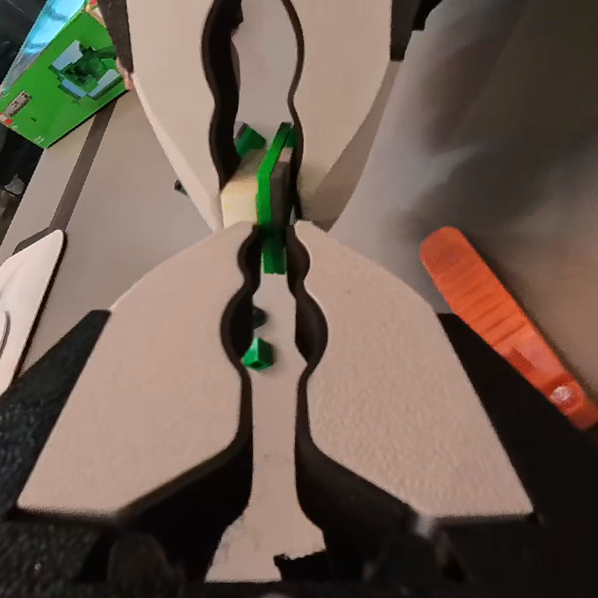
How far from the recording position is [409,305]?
9.9 cm

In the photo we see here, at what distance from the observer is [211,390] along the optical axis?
0.08 metres

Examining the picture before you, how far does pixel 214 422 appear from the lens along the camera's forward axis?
75mm

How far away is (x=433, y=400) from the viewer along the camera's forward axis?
81 mm

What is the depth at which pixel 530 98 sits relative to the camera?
0.17 m

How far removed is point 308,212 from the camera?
143mm

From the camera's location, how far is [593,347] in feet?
0.44

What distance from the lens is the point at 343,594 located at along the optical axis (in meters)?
0.06
